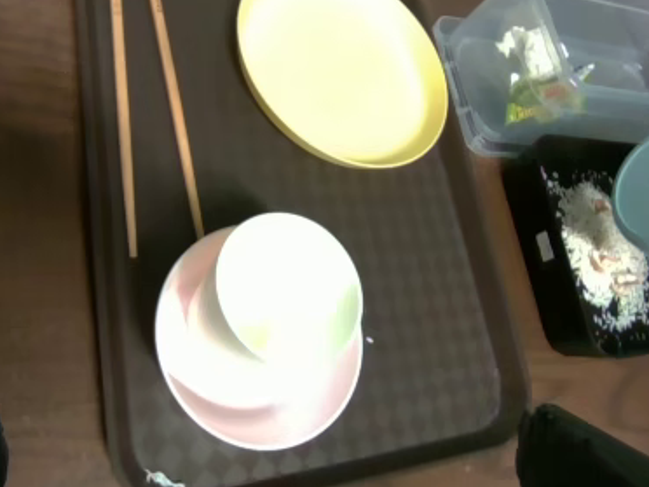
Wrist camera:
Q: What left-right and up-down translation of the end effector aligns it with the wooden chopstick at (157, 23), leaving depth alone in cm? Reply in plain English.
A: Depth aside, aligning with the wooden chopstick at (157, 23) needs a move of 6.9 centimetres left and 3.3 centimetres up.
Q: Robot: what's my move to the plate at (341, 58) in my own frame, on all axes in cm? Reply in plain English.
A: To land the fingertips on the plate at (341, 58), translate the gripper 6.6 centimetres right, 0.2 centimetres up and 39.7 centimetres forward.
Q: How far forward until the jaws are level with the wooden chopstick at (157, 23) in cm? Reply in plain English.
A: In the gripper's forward direction, the gap from the tips to the wooden chopstick at (157, 23) measures 34.4 centimetres.
